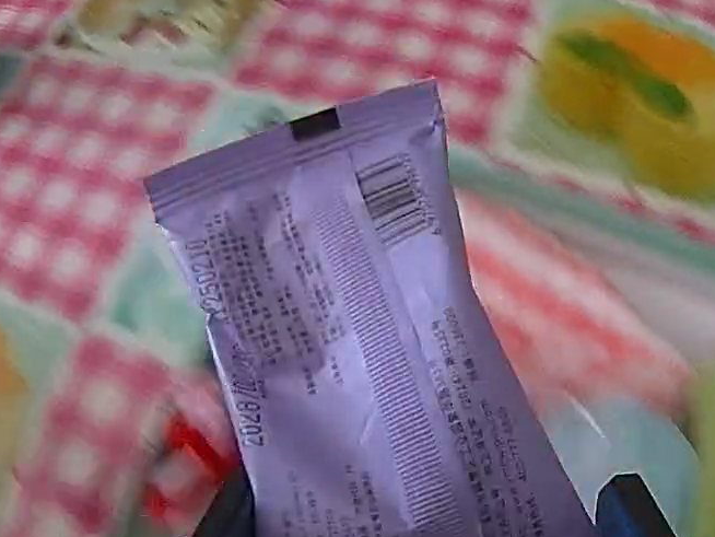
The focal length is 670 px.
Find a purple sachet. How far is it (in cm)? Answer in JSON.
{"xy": [372, 369], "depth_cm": 11.2}
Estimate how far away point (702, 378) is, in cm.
20.8
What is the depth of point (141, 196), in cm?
26.1
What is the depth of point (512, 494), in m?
0.106
